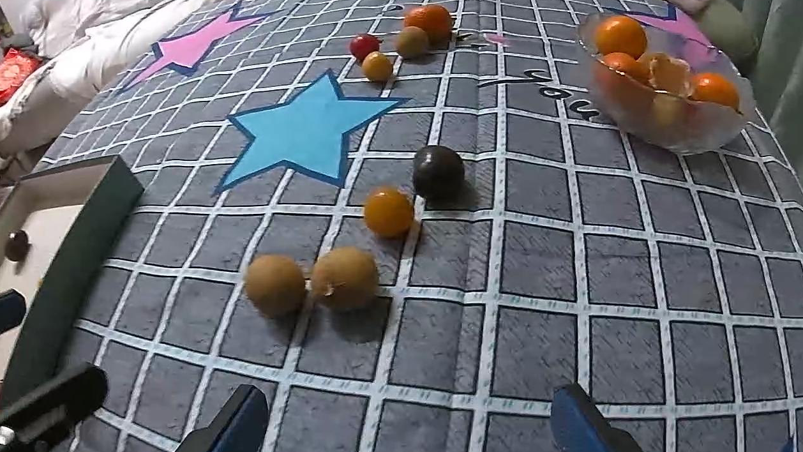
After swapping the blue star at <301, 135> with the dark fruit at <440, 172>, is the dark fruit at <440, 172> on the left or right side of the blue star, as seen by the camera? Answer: left
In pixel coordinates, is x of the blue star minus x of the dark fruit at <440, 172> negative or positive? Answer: negative
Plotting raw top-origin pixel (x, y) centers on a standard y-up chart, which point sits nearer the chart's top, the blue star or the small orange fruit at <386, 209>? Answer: the small orange fruit
